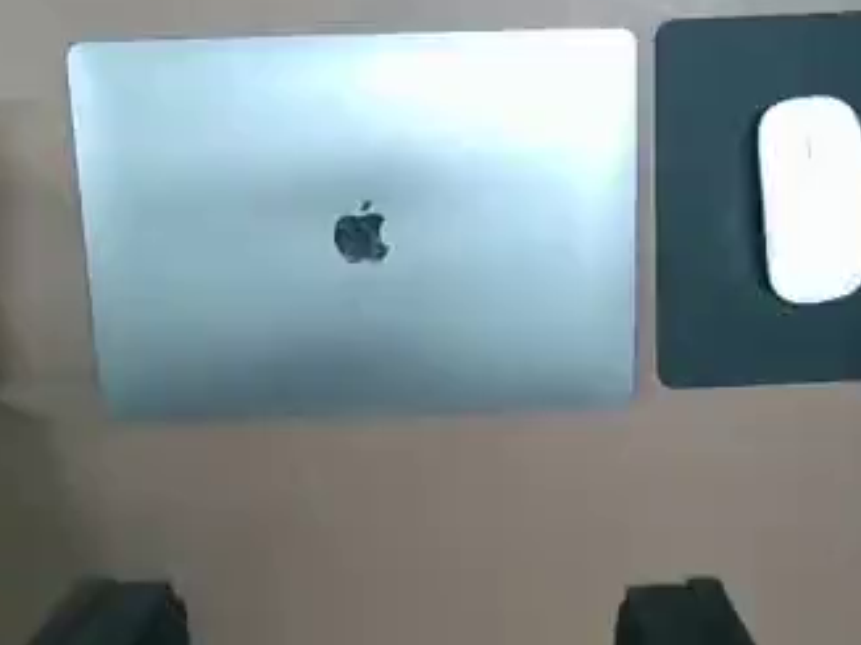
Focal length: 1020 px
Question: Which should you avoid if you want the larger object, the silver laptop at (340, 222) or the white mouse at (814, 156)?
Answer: the white mouse

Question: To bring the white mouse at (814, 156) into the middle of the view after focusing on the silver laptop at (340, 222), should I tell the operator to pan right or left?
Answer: right

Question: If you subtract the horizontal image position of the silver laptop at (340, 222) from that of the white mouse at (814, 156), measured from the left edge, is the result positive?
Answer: yes

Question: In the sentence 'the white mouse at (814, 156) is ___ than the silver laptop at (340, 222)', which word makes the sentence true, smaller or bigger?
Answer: smaller

